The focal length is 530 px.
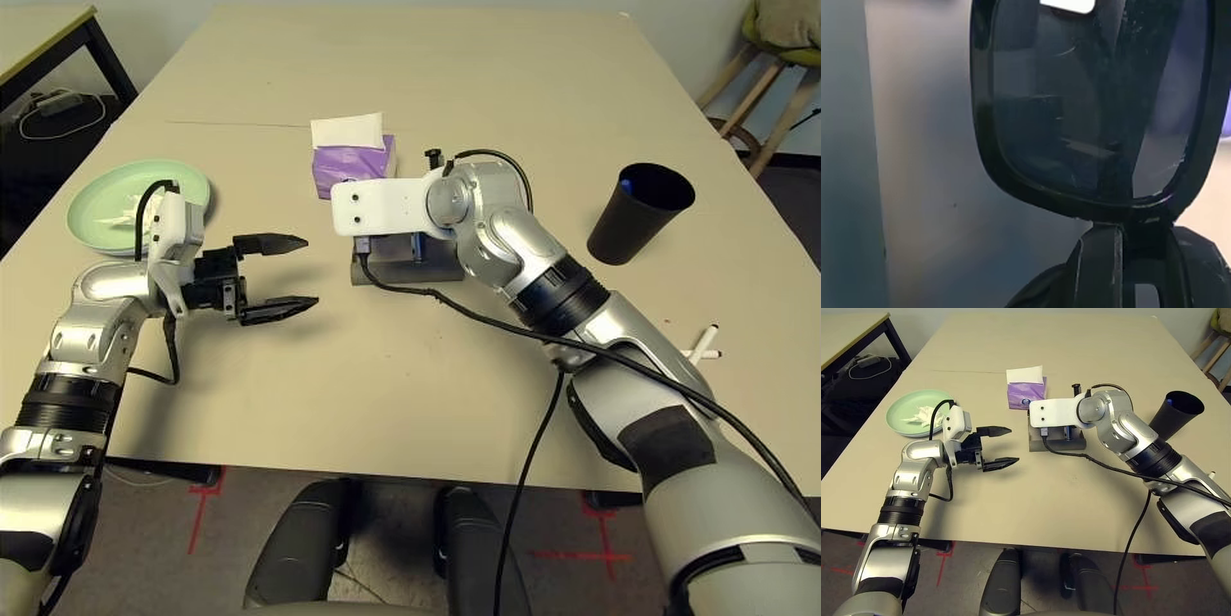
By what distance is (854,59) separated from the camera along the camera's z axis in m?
0.138

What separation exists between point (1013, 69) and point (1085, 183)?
1.14 inches

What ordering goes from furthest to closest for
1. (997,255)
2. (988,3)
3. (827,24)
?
(997,255), (827,24), (988,3)

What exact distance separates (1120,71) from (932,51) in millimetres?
84

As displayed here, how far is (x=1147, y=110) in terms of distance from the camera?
0.109 m

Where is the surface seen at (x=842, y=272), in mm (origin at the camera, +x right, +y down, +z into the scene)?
(-48, 32, 143)

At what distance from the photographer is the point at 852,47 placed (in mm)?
137

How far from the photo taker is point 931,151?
178 mm

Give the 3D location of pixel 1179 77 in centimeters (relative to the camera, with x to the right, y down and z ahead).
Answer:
(3.1, -1.6, 10.5)

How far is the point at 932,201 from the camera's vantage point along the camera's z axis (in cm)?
18.0

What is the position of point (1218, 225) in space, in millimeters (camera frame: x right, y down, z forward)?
(112, 41, 291)

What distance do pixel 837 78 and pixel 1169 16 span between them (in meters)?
0.082

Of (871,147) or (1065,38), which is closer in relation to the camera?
(1065,38)

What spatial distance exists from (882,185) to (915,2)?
0.189ft

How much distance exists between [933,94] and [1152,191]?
89 millimetres

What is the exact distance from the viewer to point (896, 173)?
17.2 cm

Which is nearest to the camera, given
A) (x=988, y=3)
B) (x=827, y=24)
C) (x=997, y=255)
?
(x=988, y=3)

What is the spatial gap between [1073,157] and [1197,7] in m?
0.039

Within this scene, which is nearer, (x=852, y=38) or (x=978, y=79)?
(x=978, y=79)

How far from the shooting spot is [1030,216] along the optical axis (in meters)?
0.207

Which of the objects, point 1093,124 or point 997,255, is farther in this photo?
point 997,255

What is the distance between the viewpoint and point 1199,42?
3.98 inches

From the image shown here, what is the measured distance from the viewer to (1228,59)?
0.335 ft
